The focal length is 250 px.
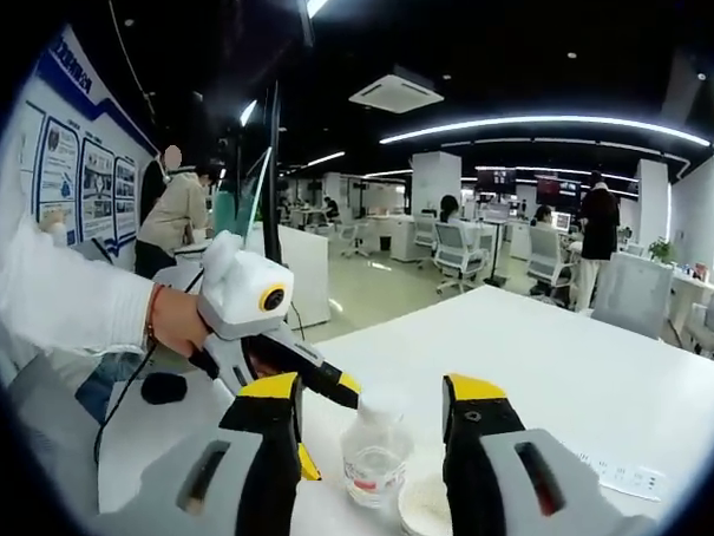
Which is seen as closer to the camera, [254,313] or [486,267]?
[254,313]

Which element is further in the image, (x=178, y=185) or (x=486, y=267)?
(x=486, y=267)

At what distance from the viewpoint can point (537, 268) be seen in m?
2.125

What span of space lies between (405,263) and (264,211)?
150.06 inches

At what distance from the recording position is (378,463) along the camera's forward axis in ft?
0.467

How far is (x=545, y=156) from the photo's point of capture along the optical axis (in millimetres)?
3711

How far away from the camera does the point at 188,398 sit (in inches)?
12.07

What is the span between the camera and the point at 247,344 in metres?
0.198

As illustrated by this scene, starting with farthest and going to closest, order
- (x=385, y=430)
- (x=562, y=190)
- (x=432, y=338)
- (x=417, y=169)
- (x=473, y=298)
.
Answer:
(x=417, y=169)
(x=562, y=190)
(x=473, y=298)
(x=432, y=338)
(x=385, y=430)

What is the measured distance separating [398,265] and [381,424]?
405.8cm

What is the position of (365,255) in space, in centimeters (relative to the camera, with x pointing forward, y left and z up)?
(462.8, -15.4, 23.2)

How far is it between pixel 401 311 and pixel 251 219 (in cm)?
220.1

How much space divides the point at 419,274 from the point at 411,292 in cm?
72.2

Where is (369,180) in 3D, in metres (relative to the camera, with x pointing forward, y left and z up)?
(5.379, -0.285, 1.986)

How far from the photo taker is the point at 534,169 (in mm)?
3962

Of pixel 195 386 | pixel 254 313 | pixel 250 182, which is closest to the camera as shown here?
pixel 254 313

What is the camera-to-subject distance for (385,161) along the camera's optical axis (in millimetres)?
5314

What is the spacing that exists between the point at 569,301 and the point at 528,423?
271.7cm

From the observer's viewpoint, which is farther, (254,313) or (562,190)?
(562,190)

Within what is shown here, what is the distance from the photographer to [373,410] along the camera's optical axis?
0.139 metres

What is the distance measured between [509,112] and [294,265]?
12.585 feet

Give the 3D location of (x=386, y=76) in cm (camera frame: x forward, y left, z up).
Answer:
(211.5, -29.9, 209.5)

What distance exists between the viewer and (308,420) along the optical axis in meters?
0.308
